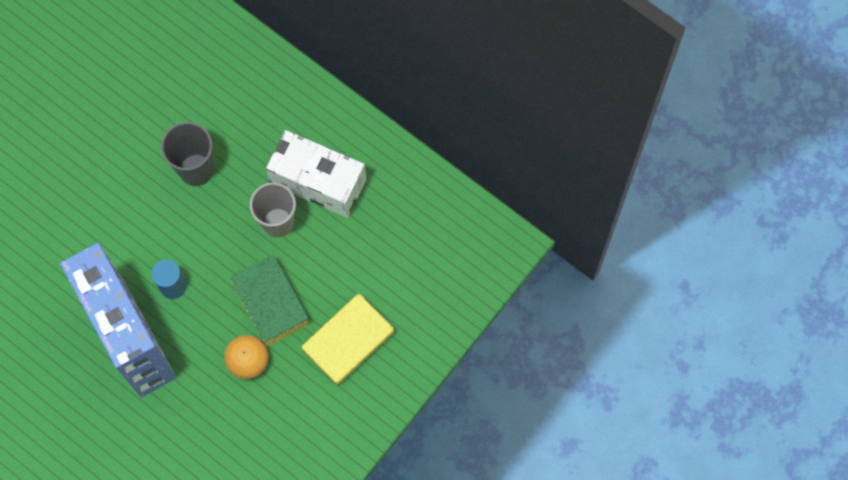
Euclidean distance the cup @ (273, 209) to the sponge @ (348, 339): 0.2 m
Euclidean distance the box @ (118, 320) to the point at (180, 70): 0.5 m
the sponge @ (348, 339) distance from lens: 2.6 m
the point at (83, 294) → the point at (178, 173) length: 0.3 m
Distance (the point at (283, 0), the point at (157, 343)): 1.0 m
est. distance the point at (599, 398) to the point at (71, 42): 1.2 m
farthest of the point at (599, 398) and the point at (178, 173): The point at (599, 398)
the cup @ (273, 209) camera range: 2.6 m
